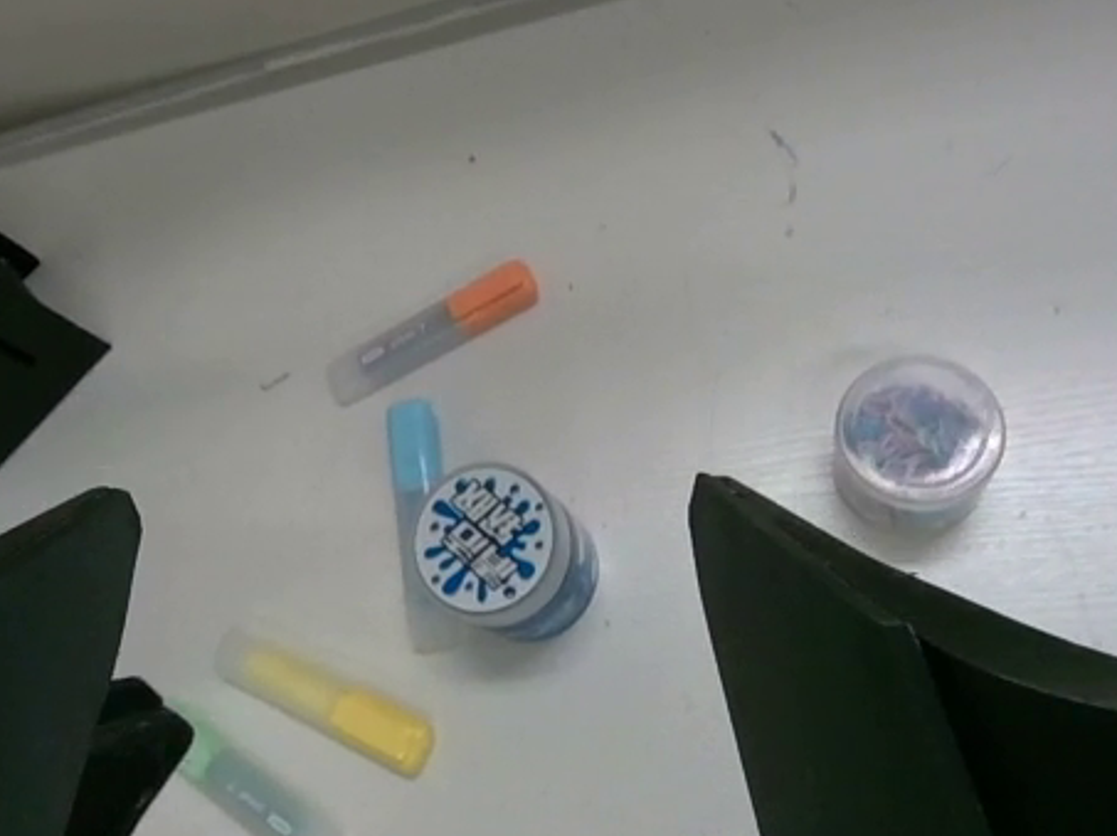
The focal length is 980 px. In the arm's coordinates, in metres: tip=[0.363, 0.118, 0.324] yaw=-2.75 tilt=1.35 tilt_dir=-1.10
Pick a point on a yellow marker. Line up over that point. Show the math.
Yellow marker: at (361, 716)
Going straight down, the gripper lands at: (690, 726)
Error right in the image ≈ -0.142 m
Error up in the image ≈ 0.010 m
Image right, in the arm's axes = (cos(yaw), sin(yaw)) = (cos(-2.75), sin(-2.75)) = (-0.924, -0.382)
Image up, in the arm's axes = (-sin(yaw), cos(yaw)) = (0.382, -0.924)
Move = error right × image right + error up × image up = -0.142 × (-0.924, -0.382) + 0.010 × (0.382, -0.924) = (0.135, 0.045) m
Goal = tip + move = (0.363, 0.118) + (0.135, 0.045) = (0.498, 0.163) m
Distance to move = √(0.135² + 0.045²) = 0.142 m
Lined up to begin with (within 0.02 m)? 0.142 ≥ 0.02, so no
